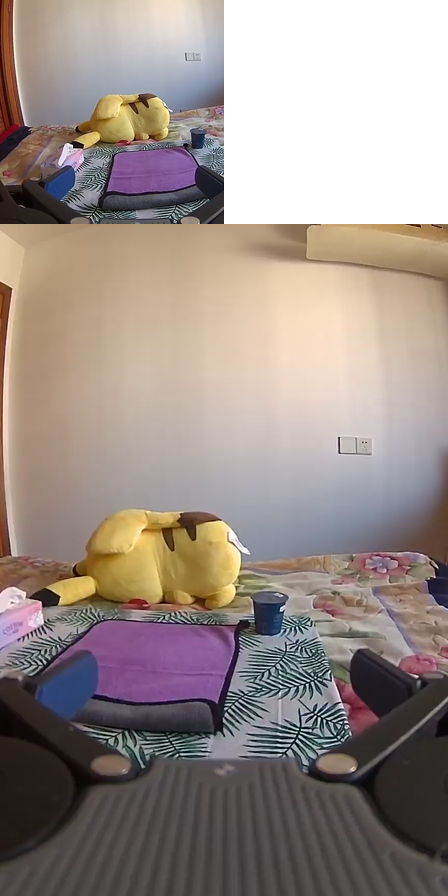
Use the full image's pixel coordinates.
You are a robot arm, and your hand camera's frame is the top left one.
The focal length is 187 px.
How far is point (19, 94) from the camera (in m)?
1.727
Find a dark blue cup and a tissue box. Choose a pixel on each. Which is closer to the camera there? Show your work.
Dark blue cup: pixel (198, 138), depth ≈ 67.1 cm
Tissue box: pixel (71, 157), depth ≈ 56.6 cm
Comparison: 56.6 < 67.1
Answer: tissue box
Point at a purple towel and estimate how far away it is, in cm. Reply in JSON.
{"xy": [152, 171], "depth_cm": 55.1}
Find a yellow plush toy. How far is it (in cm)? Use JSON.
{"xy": [132, 123], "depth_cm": 85.0}
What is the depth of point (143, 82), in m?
1.802
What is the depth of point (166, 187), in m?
0.458
